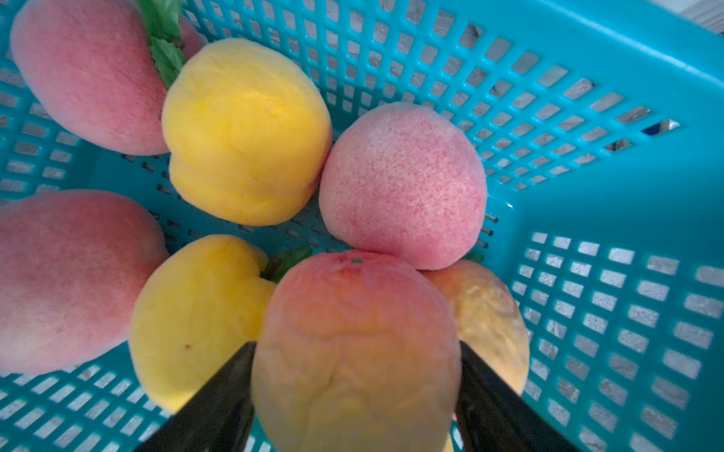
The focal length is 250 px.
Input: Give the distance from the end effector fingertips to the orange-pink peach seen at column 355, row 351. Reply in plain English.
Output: The distance separating the orange-pink peach seen at column 355, row 351 from the fingertips is 1.3 in.
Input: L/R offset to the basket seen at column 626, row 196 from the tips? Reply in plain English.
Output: Lining my fingers up with the basket seen at column 626, row 196 takes a sideways move of 4.8 in to the right.
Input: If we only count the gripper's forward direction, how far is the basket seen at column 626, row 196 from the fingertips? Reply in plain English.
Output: The forward distance from the fingertips along the gripper's axis to the basket seen at column 626, row 196 is 1.7 in.
